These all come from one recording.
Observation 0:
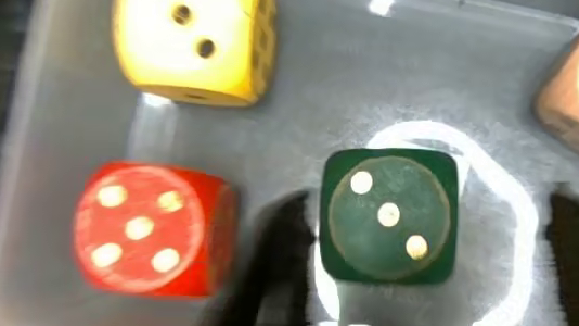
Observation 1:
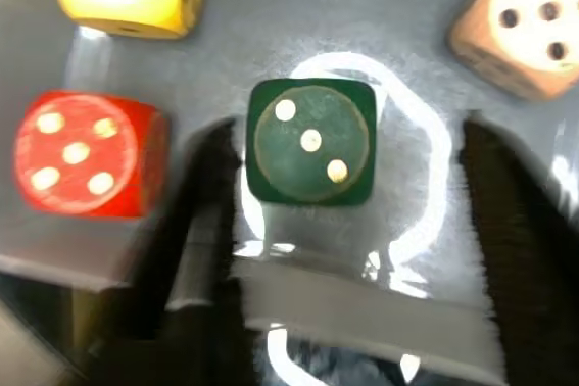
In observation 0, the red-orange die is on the left.
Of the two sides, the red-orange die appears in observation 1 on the left.
